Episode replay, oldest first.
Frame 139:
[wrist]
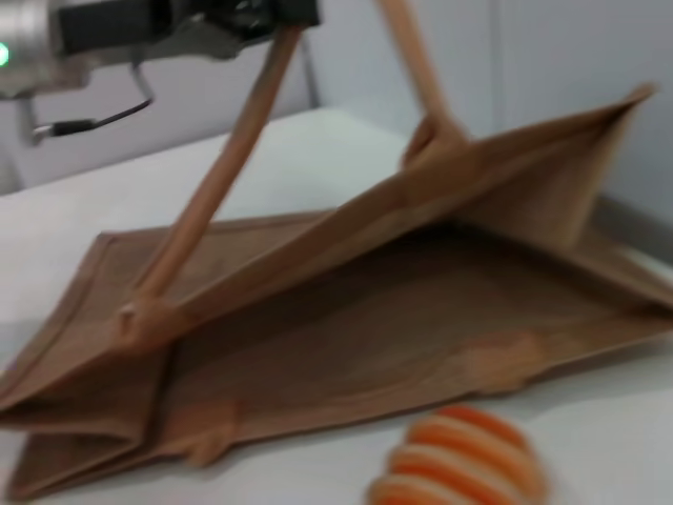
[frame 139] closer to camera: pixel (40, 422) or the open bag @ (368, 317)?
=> pixel (40, 422)
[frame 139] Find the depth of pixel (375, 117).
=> about 765 mm
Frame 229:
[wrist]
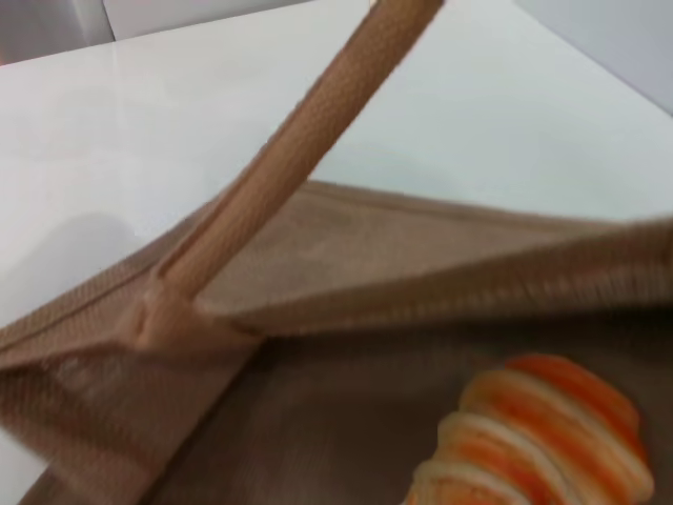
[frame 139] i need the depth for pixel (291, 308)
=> about 433 mm
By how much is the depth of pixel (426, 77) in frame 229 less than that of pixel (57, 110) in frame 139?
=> 197 mm
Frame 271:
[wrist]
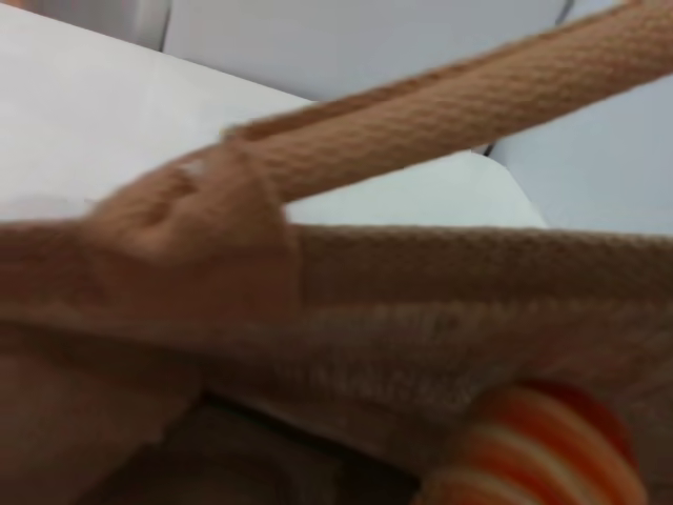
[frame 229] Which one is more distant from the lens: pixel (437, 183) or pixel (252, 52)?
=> pixel (252, 52)
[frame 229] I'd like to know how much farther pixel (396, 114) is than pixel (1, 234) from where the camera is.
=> about 100 mm
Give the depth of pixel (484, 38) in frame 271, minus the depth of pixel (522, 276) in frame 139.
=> 288 mm
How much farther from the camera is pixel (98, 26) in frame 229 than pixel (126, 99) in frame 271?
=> 153 mm
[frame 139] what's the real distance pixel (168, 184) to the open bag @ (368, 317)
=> about 398 mm
